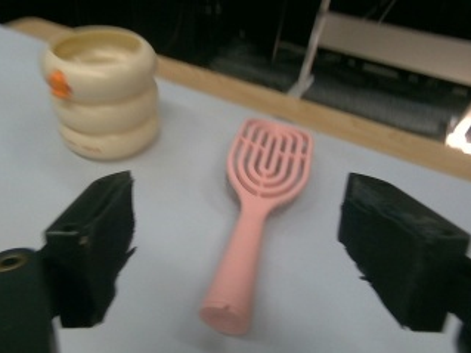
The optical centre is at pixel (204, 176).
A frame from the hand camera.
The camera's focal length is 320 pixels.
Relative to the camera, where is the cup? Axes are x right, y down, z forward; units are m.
(-0.085, -0.070, 0.266)
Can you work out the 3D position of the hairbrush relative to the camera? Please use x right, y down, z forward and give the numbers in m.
(0.042, 0.030, 0.255)
